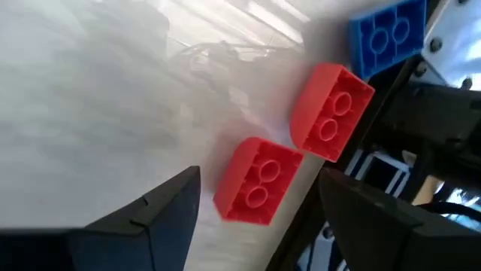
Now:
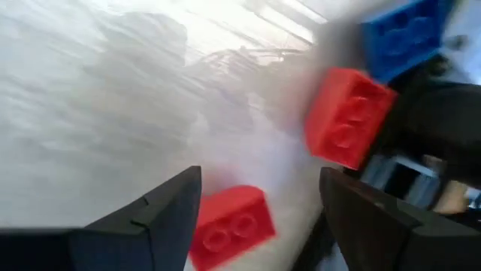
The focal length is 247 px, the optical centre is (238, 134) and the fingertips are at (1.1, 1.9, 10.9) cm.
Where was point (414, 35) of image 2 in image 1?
[396, 34]
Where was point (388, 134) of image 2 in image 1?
[369, 129]
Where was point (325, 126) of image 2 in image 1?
[309, 120]
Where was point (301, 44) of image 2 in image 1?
[284, 41]
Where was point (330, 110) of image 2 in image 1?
[315, 104]
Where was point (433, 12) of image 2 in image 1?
[413, 14]
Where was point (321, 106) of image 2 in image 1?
[307, 100]
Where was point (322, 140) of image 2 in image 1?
[306, 134]
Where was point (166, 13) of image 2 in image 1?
[148, 2]
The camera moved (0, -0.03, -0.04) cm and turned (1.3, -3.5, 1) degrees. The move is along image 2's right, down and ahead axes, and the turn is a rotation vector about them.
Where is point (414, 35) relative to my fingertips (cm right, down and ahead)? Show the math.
In image 1: (396, 34)
Lens distortion: small
Without the rotation = (396, 34) rotated by (-1.3, 3.5, -1) degrees = (415, 33)
Shift in y = 33 − 35 = -2 px, too small to triangulate
Depth ≈ 13.1 cm
Right of the camera ≈ 9.5 cm
Down from the camera ≈ -5.4 cm
Offset = (right, down, depth) − fingertips = (9.5, -5.4, 13.1) − (1.1, 1.9, 10.9) = (8.4, -7.3, 2.2) cm
Is that point where the fingertips would close? no
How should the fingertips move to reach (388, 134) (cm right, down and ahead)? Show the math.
In image 1: (369, 129)
Lens distortion: small
Without the rotation = (369, 129) rotated by (-1.3, 3.5, -1) degrees = (389, 132)
Shift in y = 132 − 134 = -2 px, too small to triangulate
Depth ≈ 15.5 cm
Right of the camera ≈ 9.6 cm
Down from the camera ≈ 0.0 cm
Offset = (right, down, depth) − fingertips = (9.6, 0.0, 15.5) − (1.1, 1.9, 10.9) = (8.5, -1.9, 4.6) cm
Is that point where the fingertips would close? no
